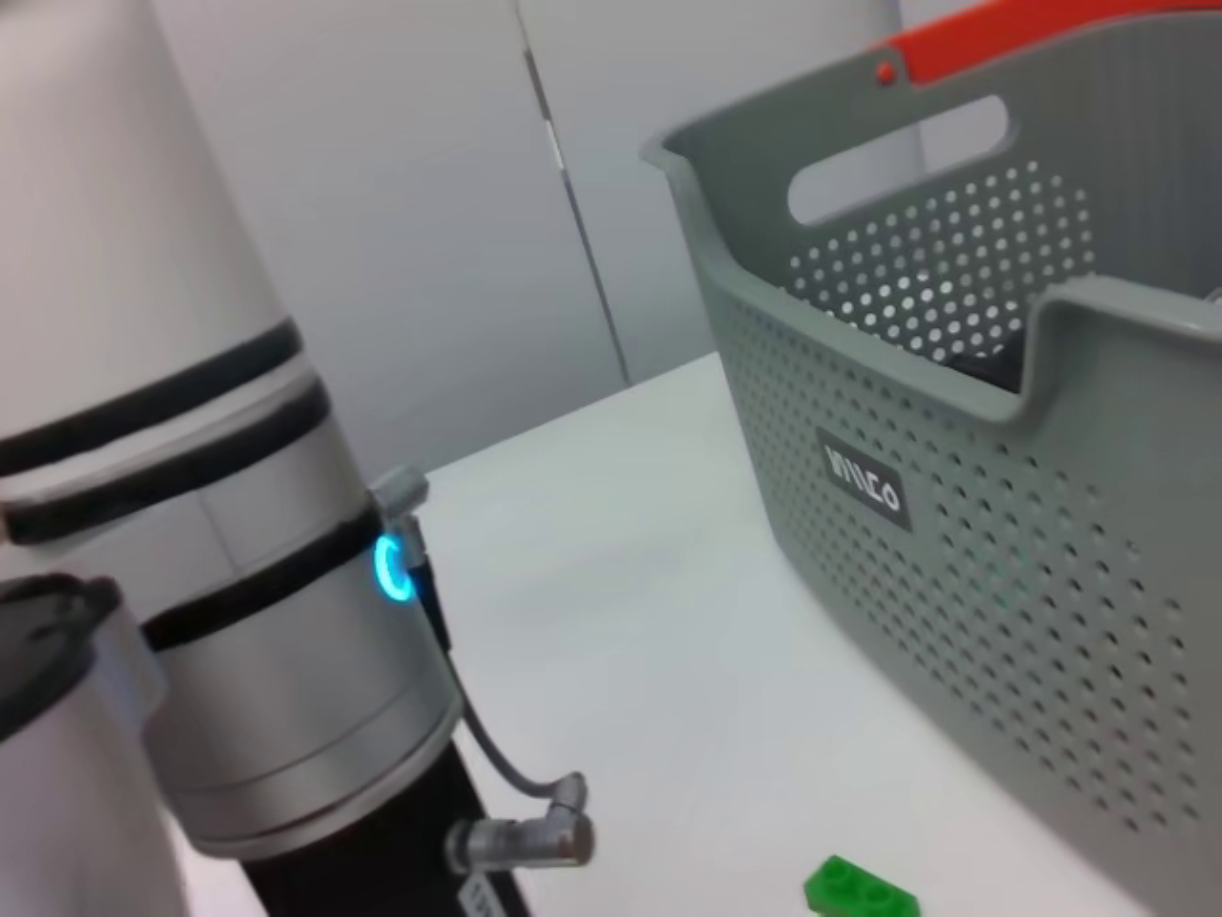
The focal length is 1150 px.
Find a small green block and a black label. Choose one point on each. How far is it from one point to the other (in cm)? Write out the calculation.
Small green block: pixel (854, 883), depth ≈ 34.8 cm
Black label: pixel (871, 482), depth ≈ 36.2 cm
Gap across the image ≈ 12.0 cm
Depth gap = 36.2 − 34.8 = 1.4 cm
Distance = √(gap across the image² + depth gap²) = √(12.0² + 1.4²) = 12.1 cm
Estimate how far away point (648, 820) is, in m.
0.41
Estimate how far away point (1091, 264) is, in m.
0.56
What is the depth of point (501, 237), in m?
0.80
